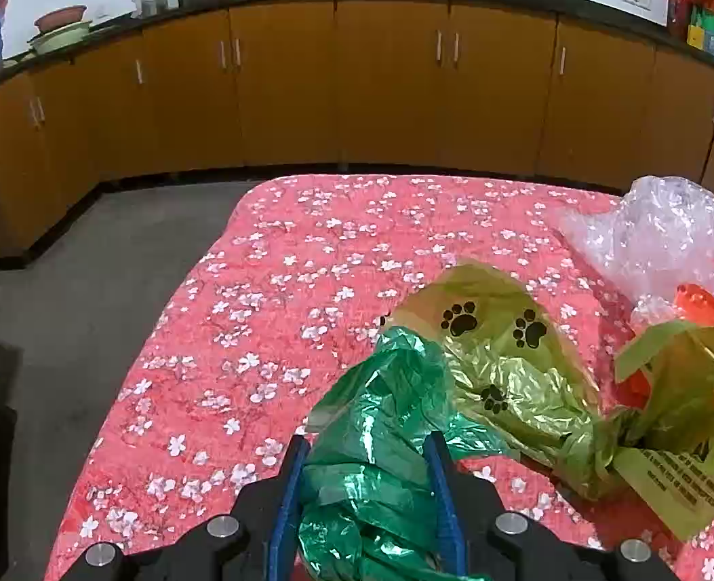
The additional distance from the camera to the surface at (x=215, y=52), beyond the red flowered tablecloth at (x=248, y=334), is 1090 mm.
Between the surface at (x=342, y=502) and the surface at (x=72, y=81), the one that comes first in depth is the surface at (x=342, y=502).
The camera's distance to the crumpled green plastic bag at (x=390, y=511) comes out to 86 mm.
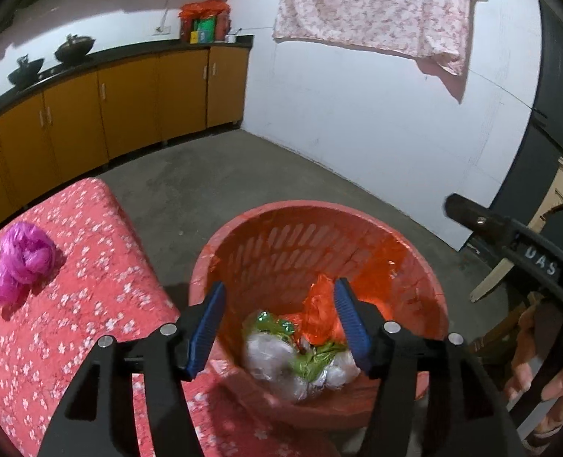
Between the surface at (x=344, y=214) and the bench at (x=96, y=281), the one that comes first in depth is the bench at (x=96, y=281).
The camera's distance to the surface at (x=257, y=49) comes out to 1368 mm.
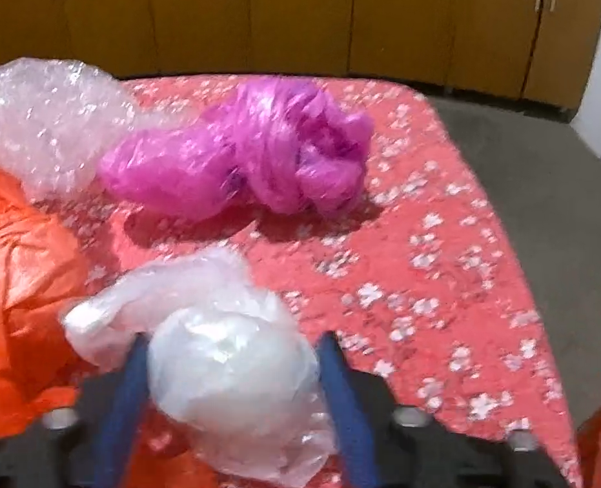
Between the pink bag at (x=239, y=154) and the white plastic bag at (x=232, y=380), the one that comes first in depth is the white plastic bag.
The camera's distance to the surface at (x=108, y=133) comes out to 188 mm.
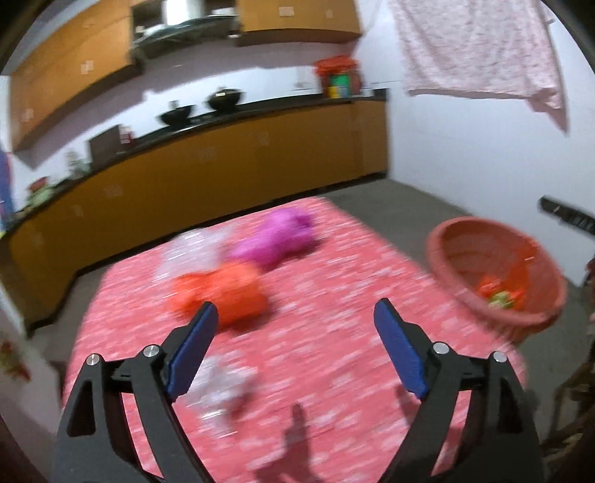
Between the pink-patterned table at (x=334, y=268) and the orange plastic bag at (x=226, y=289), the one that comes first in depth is the orange plastic bag.
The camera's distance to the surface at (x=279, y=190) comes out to 1735 mm.
